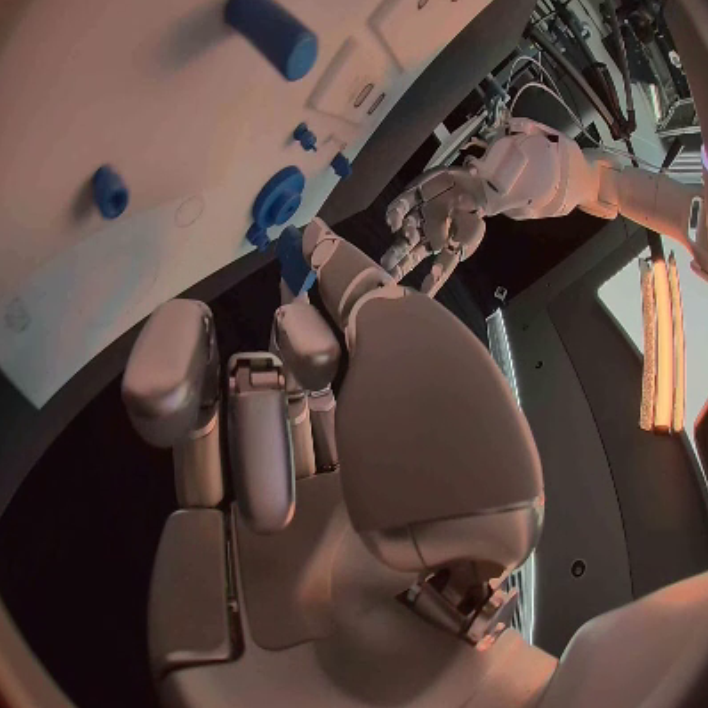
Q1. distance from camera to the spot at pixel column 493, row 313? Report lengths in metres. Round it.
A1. ~2.69 m

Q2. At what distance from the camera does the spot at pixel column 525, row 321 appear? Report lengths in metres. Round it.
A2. ~2.13 m

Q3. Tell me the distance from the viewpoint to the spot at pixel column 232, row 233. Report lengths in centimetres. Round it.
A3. ~20 cm

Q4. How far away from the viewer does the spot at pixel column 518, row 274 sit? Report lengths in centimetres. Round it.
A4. ~238 cm

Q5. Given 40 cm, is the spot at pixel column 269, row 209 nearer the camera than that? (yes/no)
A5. yes

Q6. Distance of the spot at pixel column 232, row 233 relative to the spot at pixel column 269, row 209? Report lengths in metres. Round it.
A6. ~0.04 m

